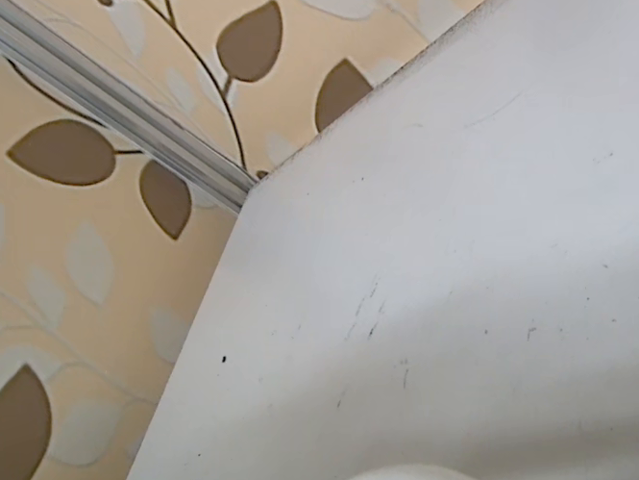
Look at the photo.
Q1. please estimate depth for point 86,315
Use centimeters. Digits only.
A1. 69.6

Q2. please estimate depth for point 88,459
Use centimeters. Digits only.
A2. 65.3

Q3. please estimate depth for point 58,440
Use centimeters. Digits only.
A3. 64.3

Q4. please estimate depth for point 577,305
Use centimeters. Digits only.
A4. 25.1

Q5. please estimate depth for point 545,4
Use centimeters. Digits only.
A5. 41.6

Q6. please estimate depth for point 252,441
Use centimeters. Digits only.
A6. 43.2

